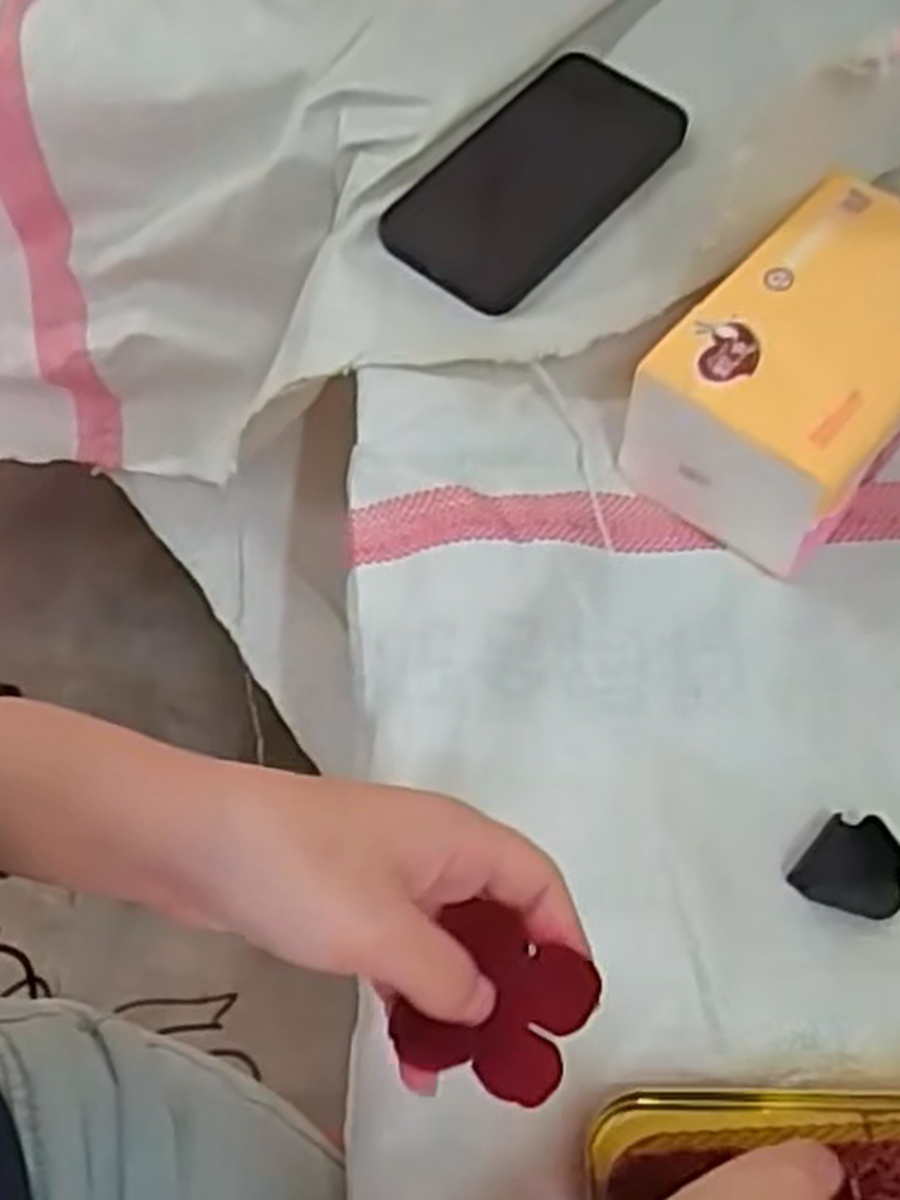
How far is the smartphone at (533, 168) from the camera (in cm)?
56.7
